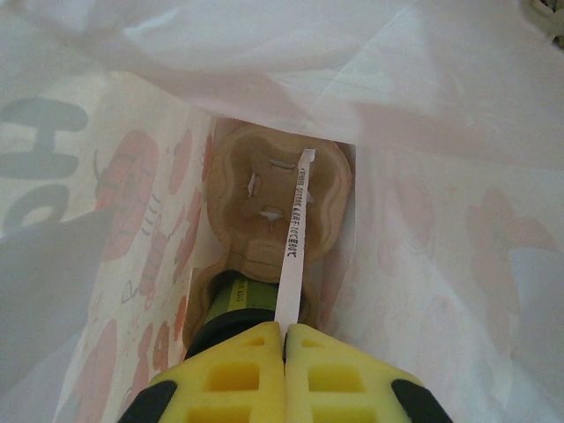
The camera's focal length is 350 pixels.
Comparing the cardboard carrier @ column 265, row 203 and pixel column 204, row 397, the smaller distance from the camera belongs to pixel column 204, row 397.
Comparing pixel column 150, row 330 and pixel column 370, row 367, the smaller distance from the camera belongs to pixel column 370, row 367.
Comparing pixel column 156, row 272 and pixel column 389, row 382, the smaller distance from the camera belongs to pixel column 389, row 382.
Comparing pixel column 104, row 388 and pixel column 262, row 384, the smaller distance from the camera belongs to pixel column 262, row 384.
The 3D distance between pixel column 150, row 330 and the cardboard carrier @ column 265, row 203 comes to 14 cm.
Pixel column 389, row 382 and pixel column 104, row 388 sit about 14 cm from each other.
